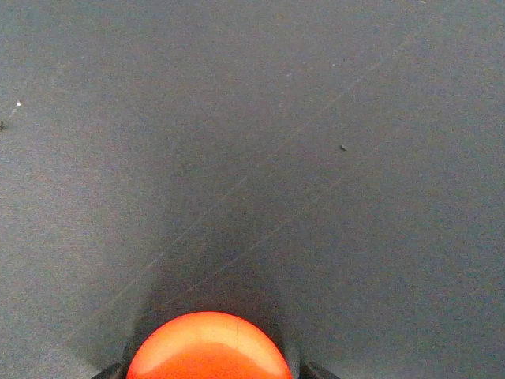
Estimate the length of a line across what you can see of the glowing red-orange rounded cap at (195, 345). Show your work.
Actual size ≈ 3.7 cm
Opposite edges: (142, 345), (274, 345)
Size in pixels = 274 - 142 = 132 px
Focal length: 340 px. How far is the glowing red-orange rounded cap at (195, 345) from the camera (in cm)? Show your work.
Distance from the camera = focal length * actual size / size in pixels = 340 * 3.7 / 132 = 9.5 cm
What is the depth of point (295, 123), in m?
0.12
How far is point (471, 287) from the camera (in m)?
0.11
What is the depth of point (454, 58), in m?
0.12
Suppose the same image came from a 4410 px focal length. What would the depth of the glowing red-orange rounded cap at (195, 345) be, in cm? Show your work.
Distance from the camera = focal length * actual size / size in pixels = 4410 * 3.7 / 132 = 123.6 cm
